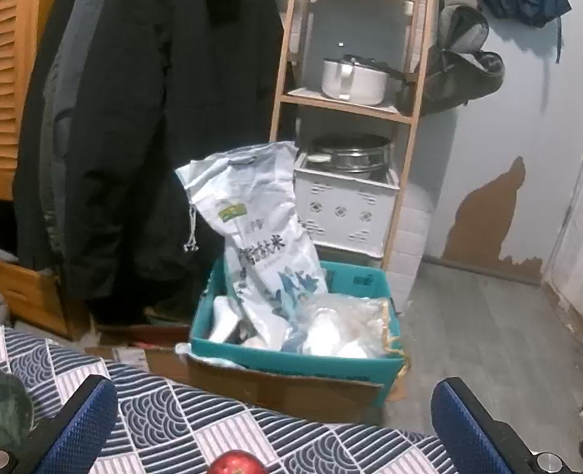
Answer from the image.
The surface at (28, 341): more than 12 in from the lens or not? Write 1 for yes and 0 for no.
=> 1
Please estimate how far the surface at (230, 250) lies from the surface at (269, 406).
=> ~11.1 in.
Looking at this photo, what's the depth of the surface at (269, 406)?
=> ~24.6 in.
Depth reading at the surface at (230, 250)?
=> ~24.8 in.
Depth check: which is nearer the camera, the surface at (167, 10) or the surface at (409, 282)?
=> The surface at (167, 10).
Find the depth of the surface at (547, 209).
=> ~58.8 in.
